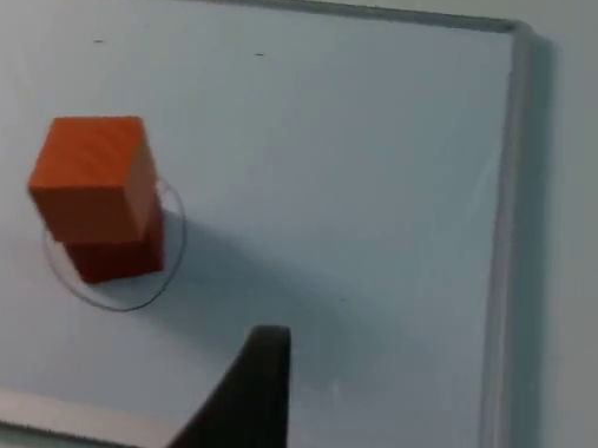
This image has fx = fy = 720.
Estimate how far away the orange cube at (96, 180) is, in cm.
39.4
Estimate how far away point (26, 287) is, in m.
0.448
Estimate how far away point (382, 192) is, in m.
0.485
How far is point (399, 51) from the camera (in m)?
0.583
